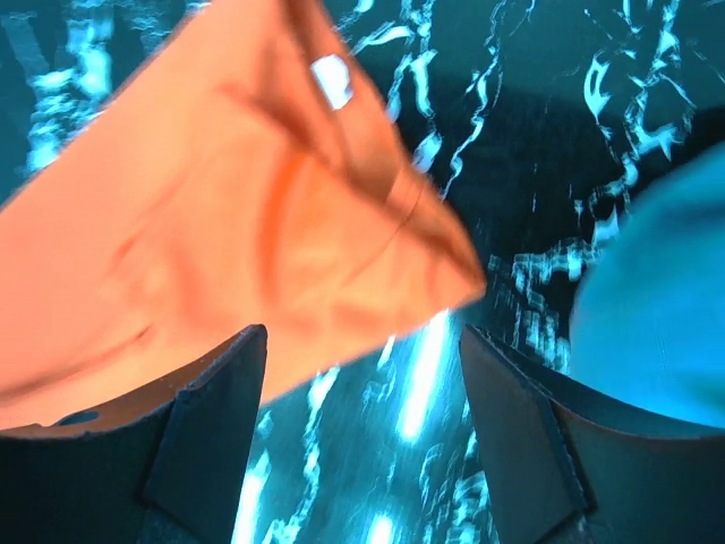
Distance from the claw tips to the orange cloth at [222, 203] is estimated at 16 centimetres.
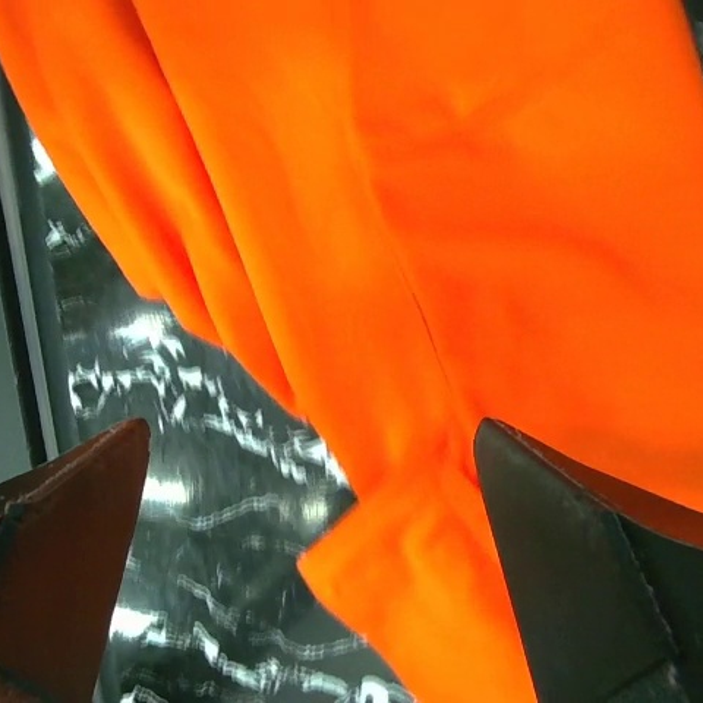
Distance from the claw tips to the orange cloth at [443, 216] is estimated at 9 centimetres.
